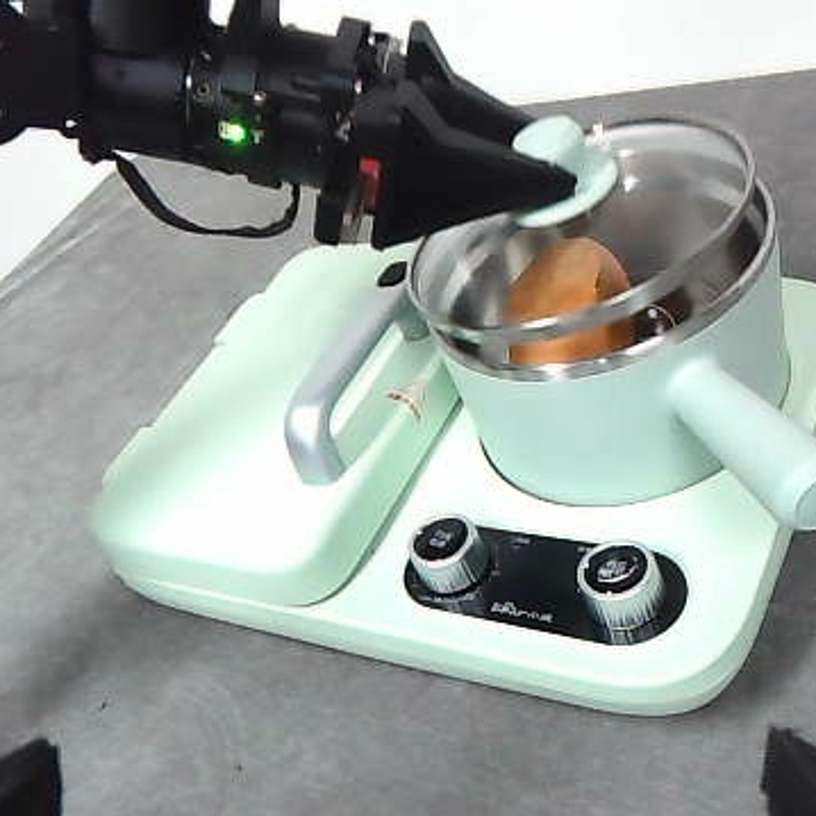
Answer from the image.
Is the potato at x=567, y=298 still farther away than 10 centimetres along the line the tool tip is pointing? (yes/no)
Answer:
Yes.
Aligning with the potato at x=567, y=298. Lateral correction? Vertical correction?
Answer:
6.8 centimetres right / 0.2 centimetres up.
